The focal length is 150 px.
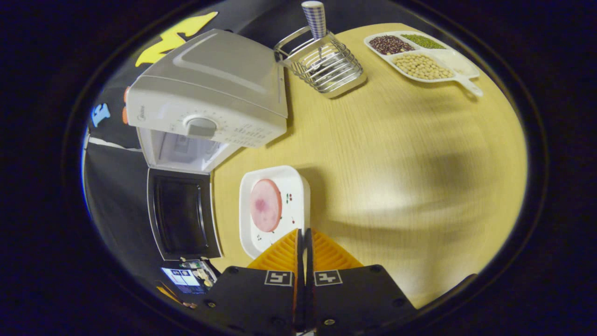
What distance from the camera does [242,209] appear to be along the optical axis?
0.224 meters

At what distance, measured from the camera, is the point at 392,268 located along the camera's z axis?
0.112 metres

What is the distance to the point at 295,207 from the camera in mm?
168

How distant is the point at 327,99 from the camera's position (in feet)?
0.634

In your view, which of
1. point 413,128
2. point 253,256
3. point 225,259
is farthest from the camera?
point 225,259

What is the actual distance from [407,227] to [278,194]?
16.0cm

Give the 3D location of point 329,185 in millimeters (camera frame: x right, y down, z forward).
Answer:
(37, 20, 179)

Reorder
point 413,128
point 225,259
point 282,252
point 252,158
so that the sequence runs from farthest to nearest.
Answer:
point 225,259 > point 252,158 > point 413,128 > point 282,252

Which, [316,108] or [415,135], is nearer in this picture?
[415,135]

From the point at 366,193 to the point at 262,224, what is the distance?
5.79 inches

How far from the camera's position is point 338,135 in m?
0.177

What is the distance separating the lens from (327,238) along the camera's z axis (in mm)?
121

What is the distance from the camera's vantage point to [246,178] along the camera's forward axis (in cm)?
22.2

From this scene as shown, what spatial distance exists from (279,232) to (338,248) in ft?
0.317

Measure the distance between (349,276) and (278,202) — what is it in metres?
0.137

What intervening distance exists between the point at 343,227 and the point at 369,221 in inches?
1.28

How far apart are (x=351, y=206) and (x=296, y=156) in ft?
0.362

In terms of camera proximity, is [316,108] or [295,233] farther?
[316,108]

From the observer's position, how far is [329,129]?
186mm

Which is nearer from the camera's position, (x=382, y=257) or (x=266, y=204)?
(x=382, y=257)

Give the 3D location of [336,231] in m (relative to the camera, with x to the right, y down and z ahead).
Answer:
(0.044, 0.082, 0.165)

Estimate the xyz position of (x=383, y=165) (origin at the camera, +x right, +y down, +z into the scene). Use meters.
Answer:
(0.089, -0.007, 0.141)

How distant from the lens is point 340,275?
0.205 feet
